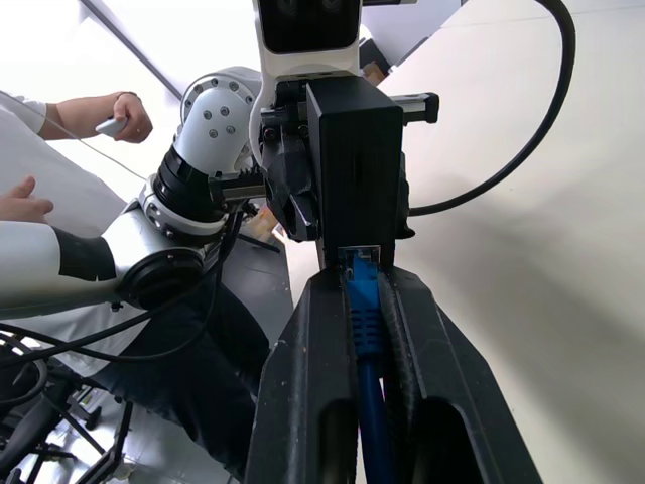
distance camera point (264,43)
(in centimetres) 15 cm
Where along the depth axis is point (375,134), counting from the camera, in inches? 3 in
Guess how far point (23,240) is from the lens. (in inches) 9 in
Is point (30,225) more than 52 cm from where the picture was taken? no
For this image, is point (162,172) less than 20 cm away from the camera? no
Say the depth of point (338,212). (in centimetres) 10 cm
